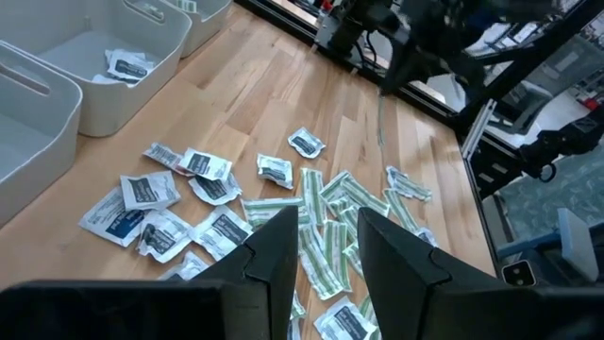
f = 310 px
<question>how do i move the hand so it points straight at the strip at (x=334, y=230), left/right and up/down
Answer in mm. A rough figure will do. Leave out the unit. Count right and down as positive.</question>
<answer>+28, +147</answer>
<question>From the tips of the fingers, how far forward along the approach axis is the strip at (x=334, y=230), in mm? A rough figure will do. Leave out the unit.</question>
<answer>244</answer>
